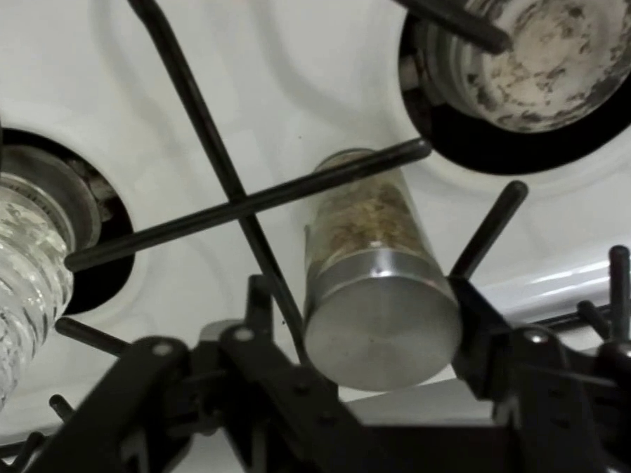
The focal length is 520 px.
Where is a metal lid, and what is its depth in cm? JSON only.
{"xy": [382, 307], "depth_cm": 13.9}
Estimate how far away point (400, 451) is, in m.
0.085
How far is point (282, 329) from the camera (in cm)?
26.2
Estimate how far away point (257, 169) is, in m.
0.217
